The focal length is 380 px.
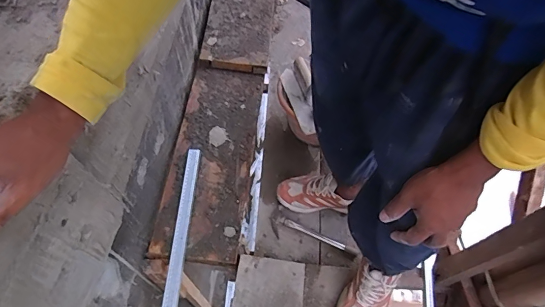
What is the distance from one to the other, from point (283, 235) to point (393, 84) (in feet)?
2.25

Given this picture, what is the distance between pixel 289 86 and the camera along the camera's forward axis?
1.17 m

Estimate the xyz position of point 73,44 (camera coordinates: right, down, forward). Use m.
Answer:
(-0.197, -0.108, 0.376)

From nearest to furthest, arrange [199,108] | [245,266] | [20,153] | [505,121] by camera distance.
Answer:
[20,153], [505,121], [245,266], [199,108]

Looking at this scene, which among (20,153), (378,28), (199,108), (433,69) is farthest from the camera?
(199,108)

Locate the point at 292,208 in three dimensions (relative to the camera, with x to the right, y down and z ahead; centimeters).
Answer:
(6.1, 17.0, 116.9)

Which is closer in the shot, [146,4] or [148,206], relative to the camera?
[146,4]

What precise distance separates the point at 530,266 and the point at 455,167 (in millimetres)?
483

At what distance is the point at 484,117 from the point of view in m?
0.46

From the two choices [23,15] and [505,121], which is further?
[23,15]

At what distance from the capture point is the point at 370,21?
1.801ft

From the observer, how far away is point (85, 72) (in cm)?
37.2

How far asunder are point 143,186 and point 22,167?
2.365 feet

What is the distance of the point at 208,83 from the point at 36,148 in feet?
3.44

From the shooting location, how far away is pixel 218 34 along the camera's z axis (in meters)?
1.45

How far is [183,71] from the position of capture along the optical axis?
131.3 cm

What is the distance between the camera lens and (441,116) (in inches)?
18.93

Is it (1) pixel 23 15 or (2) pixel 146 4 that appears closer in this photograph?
(2) pixel 146 4

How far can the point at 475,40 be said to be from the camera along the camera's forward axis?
0.43 metres

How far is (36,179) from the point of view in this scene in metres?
0.37

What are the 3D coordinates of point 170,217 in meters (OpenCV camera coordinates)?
(-0.305, 0.190, 1.136)

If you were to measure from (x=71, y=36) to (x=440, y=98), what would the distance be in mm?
424

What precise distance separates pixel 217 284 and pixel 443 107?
2.46 metres
